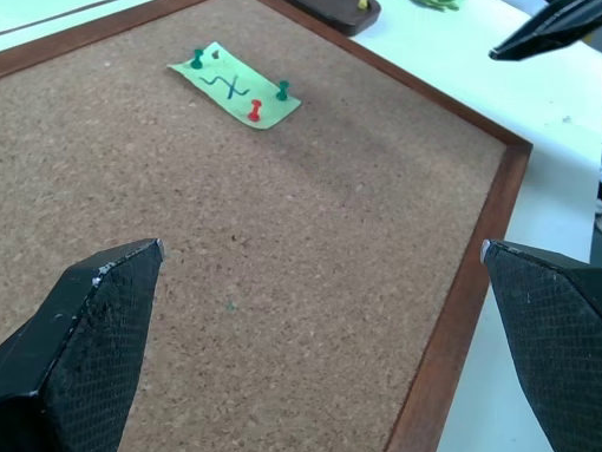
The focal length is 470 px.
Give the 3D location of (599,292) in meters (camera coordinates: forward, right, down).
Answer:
(0.072, 0.045, 0.010)

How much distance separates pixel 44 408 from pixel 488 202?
0.302 m

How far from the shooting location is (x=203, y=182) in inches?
9.41

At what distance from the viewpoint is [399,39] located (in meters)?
0.446

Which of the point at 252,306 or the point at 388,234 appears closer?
the point at 252,306

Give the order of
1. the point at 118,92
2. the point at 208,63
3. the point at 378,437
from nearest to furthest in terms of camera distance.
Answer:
the point at 378,437 < the point at 118,92 < the point at 208,63

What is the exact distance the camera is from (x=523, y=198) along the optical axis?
0.337 meters

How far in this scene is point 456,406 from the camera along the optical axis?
0.215 metres

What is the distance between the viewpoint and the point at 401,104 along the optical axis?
0.355 meters

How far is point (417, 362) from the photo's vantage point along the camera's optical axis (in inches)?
8.52

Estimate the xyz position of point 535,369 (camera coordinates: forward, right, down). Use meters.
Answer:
(0.086, 0.042, 0.026)

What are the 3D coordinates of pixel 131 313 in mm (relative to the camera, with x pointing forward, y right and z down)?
(86, -32, 16)

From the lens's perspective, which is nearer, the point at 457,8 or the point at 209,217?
the point at 209,217

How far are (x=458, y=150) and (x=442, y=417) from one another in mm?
200

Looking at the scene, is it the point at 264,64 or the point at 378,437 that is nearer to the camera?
the point at 378,437

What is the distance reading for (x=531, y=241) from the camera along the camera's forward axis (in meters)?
0.308

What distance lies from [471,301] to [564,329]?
184mm

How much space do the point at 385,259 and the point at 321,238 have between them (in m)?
0.036

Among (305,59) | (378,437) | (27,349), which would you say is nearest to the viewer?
(27,349)

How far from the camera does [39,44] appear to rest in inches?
10.33

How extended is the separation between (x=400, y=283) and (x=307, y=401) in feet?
0.277

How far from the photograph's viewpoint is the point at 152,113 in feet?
0.850

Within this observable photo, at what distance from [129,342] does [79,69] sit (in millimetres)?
232
